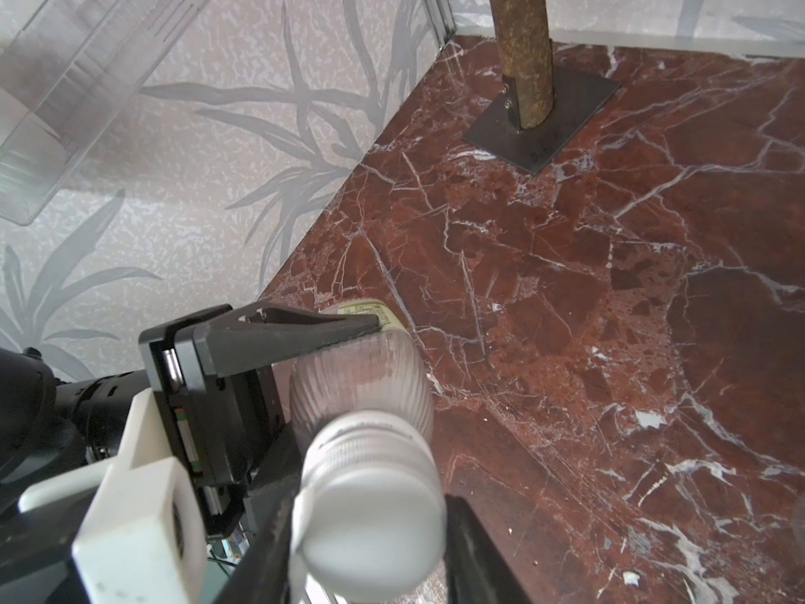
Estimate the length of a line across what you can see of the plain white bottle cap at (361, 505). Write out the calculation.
Actual size ≈ 3.6 cm
Edges: (295, 502), (445, 511)
Size in the image = √((445 - 295)² + (511 - 502)²) = 150 px
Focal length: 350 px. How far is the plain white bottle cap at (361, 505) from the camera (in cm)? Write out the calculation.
Distance = focal length · actual size / size in the image = 350 · 3.6 / 150 = 8.4 cm
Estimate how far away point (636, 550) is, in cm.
28.6
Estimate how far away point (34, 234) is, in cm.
48.2
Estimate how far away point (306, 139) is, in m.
0.635
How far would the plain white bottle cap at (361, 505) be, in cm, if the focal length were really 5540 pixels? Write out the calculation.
Distance = focal length · actual size / size in the image = 5540 · 3.6 / 150 = 133.0 cm
